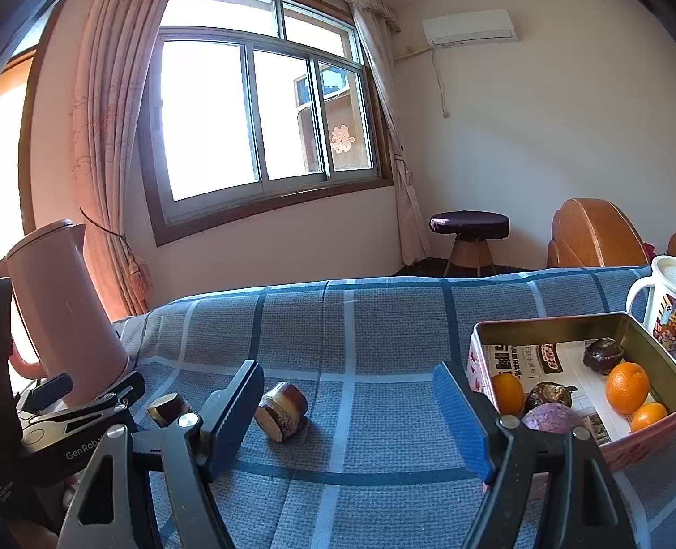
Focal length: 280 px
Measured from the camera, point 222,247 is 115 cm away.
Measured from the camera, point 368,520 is 11 cm away.
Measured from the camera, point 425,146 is 220 cm away.
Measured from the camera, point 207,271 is 110 cm away.
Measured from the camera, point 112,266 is 70 cm away.
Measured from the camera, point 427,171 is 227 cm away.
